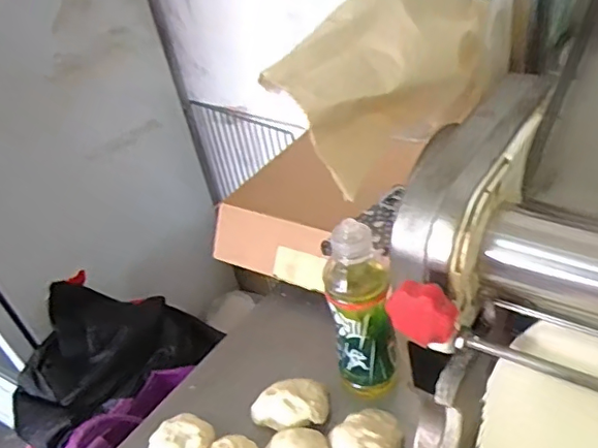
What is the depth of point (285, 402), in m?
0.667
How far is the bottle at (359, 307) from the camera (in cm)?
63.8
